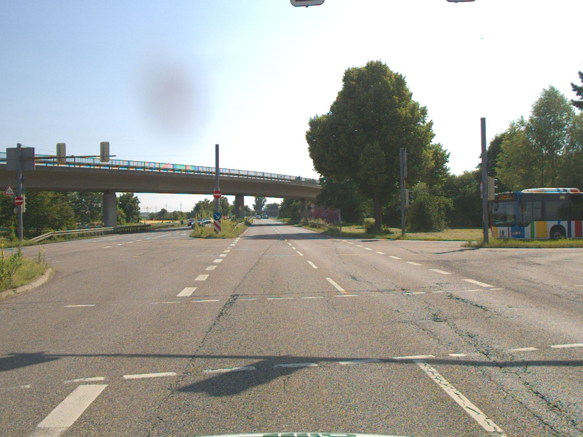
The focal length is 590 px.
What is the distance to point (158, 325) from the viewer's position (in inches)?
328

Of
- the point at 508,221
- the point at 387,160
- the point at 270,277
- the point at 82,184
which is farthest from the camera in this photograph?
the point at 82,184

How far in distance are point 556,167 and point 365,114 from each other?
15659 mm

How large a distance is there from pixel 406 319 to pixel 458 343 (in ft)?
5.53

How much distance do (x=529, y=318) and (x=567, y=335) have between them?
4.28ft

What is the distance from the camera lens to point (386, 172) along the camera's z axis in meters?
53.2

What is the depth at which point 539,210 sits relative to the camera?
33.6m

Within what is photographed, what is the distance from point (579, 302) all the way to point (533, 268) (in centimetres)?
727

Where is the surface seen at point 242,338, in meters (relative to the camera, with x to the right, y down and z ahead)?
(-0.63, 1.48, 7.62)

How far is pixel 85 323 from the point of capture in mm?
8415

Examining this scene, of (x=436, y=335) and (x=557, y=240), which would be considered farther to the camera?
(x=557, y=240)

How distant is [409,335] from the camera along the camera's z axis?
7.68 m

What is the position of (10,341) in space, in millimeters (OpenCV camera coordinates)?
(-3494, 1464, 7256)

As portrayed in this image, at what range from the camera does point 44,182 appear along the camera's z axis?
203 feet

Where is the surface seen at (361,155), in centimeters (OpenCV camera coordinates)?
(587, -509, 4969)

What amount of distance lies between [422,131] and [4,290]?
44186mm

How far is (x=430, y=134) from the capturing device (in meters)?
51.5

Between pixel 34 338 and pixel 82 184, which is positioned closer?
pixel 34 338

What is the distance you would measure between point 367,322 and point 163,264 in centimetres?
1155

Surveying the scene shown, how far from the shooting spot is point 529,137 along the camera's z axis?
46.2 meters

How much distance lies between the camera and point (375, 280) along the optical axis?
1453 centimetres

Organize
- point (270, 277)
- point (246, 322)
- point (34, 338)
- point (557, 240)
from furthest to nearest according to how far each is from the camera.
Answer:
point (557, 240), point (270, 277), point (246, 322), point (34, 338)

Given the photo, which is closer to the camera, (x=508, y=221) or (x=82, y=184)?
(x=508, y=221)
